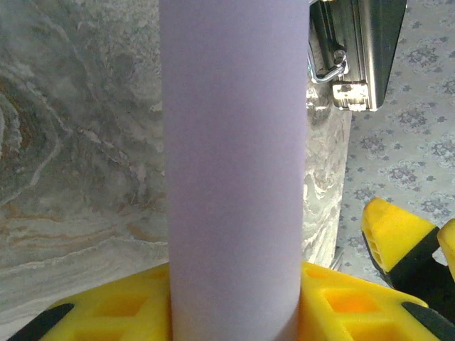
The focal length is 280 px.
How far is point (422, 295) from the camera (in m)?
0.217
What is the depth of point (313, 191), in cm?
39.3
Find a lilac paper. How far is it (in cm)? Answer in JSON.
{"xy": [234, 53], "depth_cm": 4.8}
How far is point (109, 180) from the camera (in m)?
0.130
